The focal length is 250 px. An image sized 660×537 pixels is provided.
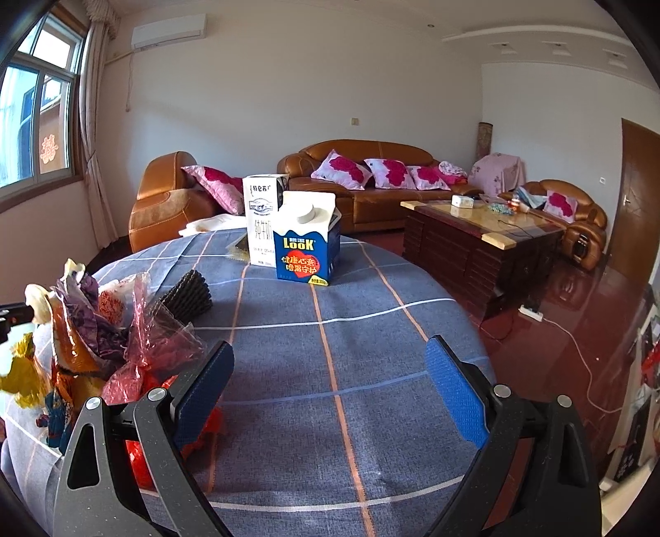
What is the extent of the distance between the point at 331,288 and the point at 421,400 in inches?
6.99

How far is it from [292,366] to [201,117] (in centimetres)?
270.0

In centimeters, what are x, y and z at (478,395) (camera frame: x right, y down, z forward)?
(4.9, 4.0, 6.4)

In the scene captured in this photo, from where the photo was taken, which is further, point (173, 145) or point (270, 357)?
point (173, 145)

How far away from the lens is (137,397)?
4.34 inches

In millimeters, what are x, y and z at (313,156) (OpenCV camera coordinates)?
(-131, -1131, 2342)

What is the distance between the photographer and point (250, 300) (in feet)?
0.931

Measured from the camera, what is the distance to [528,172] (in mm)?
2785

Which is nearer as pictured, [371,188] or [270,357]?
[270,357]

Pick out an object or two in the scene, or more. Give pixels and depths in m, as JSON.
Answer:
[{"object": "dark coffee table", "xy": [474, 244], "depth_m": 1.114}, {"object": "black ridged cup", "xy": [188, 295], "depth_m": 0.237}, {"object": "blue LOOK carton", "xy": [307, 246], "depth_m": 0.303}, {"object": "white milk carton", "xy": [262, 221], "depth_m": 0.335}]

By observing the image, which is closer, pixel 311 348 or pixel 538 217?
pixel 311 348

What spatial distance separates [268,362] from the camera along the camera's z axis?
202 millimetres

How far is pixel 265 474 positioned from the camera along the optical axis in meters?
0.114

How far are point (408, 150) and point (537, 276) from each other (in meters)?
2.088

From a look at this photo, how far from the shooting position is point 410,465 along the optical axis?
11.2 centimetres

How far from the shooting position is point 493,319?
3.813 ft

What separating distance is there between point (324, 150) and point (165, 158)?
62.16 inches

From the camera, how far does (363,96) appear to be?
2.489m
